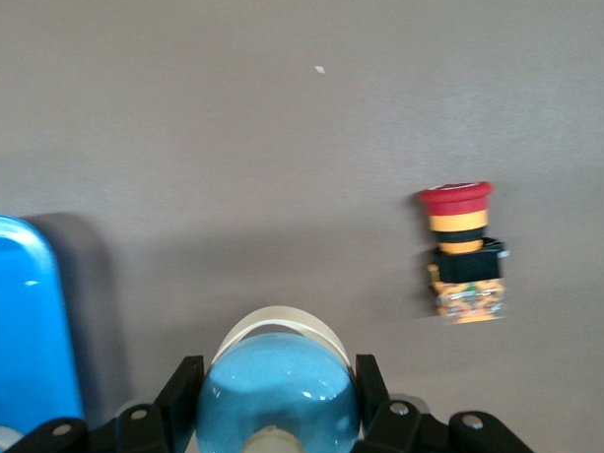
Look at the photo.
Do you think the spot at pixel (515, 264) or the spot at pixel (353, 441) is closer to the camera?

spot at pixel (353, 441)

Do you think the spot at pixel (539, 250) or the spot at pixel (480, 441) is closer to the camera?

spot at pixel (480, 441)

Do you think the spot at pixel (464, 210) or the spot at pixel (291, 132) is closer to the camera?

spot at pixel (464, 210)

